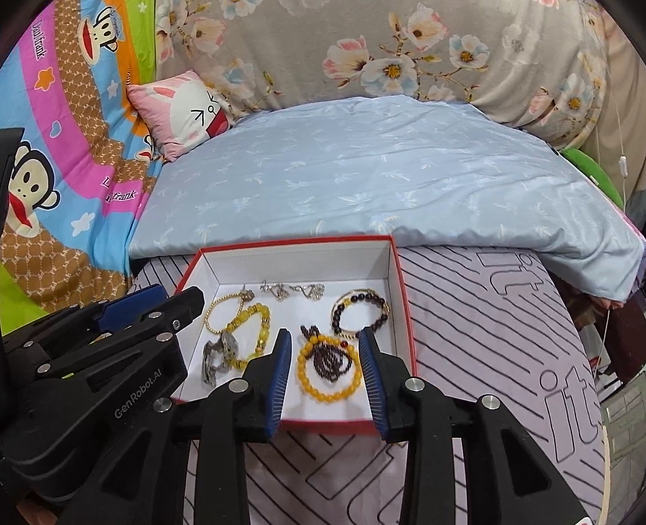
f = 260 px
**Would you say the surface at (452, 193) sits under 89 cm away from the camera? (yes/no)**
Yes.

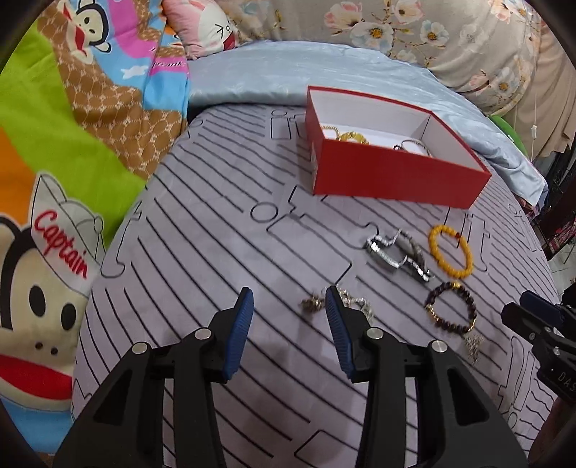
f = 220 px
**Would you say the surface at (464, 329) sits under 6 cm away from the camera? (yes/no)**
No.

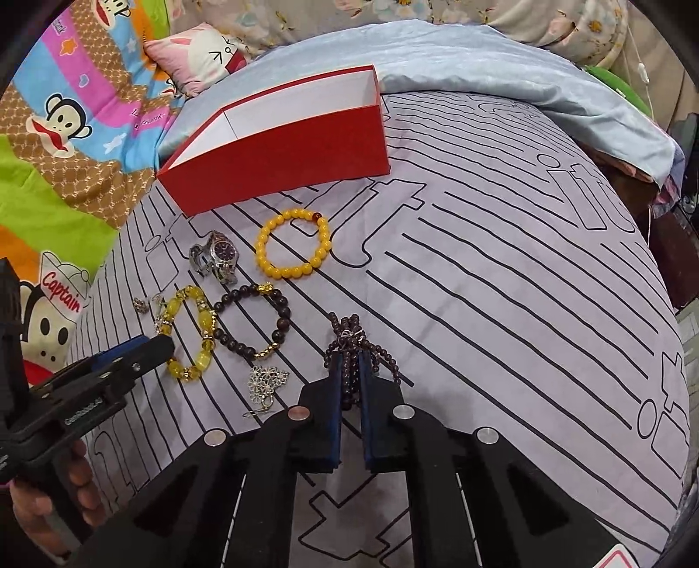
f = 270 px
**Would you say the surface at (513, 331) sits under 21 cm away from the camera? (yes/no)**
Yes.

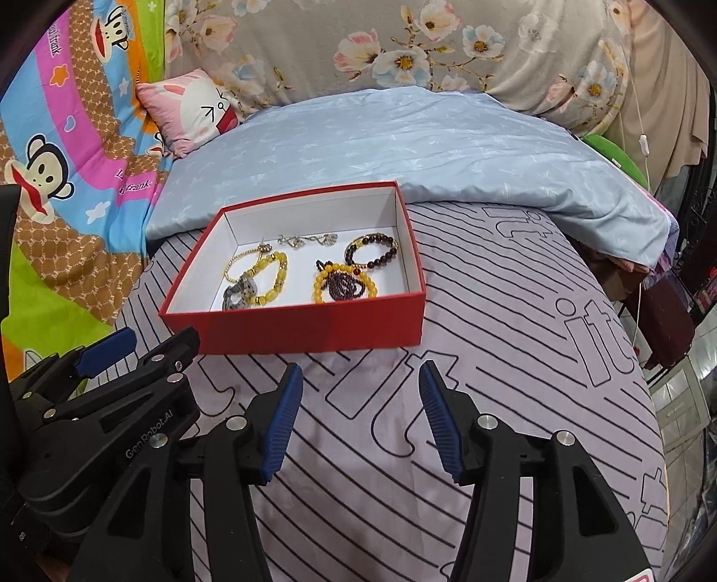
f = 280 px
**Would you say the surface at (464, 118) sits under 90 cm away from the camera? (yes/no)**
Yes.

